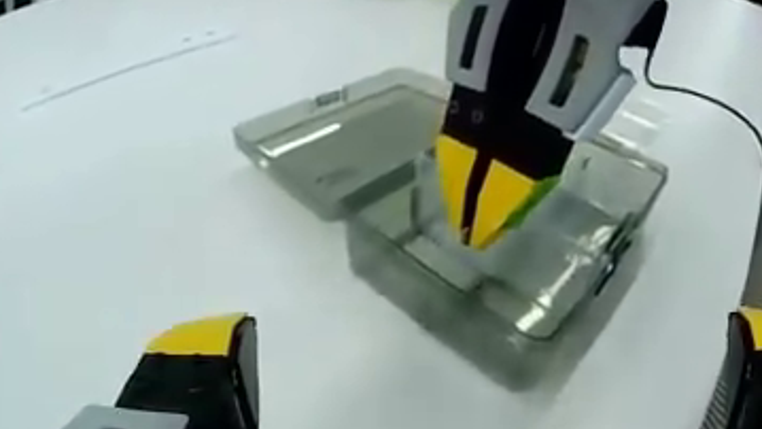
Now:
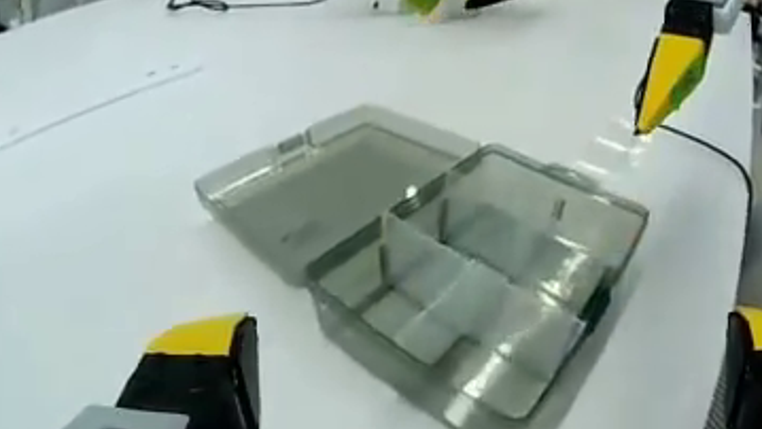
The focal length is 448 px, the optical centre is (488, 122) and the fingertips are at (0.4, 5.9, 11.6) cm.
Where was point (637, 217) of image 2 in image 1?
[657, 174]
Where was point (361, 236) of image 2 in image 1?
[396, 176]
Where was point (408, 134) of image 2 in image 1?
[439, 95]
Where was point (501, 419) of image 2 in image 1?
[523, 358]
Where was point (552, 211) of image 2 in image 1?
[576, 166]
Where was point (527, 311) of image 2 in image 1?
[550, 256]
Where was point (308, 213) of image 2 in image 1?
[343, 159]
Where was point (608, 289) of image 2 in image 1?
[629, 236]
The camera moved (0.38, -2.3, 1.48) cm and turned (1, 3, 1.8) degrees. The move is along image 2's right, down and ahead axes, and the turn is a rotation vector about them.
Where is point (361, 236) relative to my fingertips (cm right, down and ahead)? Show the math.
Same point in image 1: (396, 176)
Lens distortion: too large to triangulate
Depth ≈ 21.1 cm
Right of the camera ≈ -6.3 cm
Down from the camera ≈ 5.7 cm
Offset = (right, down, depth) - fingertips = (-6.3, 5.7, 21.1) - (0.4, 5.9, 11.6) = (-6.7, -0.2, 9.5) cm
Would closing now pinch that exact spot? no
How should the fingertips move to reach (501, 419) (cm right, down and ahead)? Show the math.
Same point in image 1: (523, 358)
Lens distortion: too large to triangulate
Depth ≈ 13.1 cm
Right of the camera ≈ 0.5 cm
Down from the camera ≈ 10.3 cm
Offset = (right, down, depth) - fingertips = (0.5, 10.3, 13.1) - (0.4, 5.9, 11.6) = (0.1, 4.4, 1.5) cm
Would closing now pinch that exact spot? no
